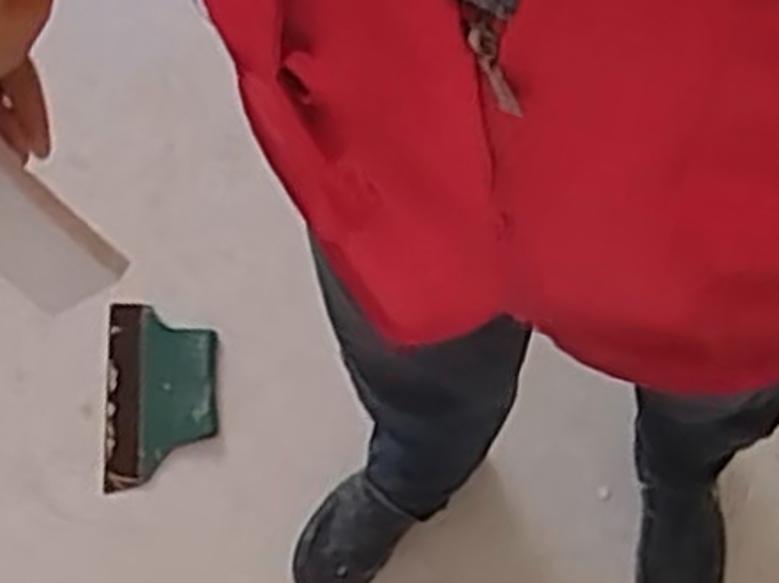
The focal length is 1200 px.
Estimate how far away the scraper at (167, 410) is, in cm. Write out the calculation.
Edge pixels: (138, 303), (132, 489)
Real size: about 21.1 cm
Size in pixels = sqrt((138 - 132)^2 + (489 - 303)^2) = 186 px
Depth = focal length * real size / size in pixels = 1200 * 21.1 / 186 = 136.1 cm
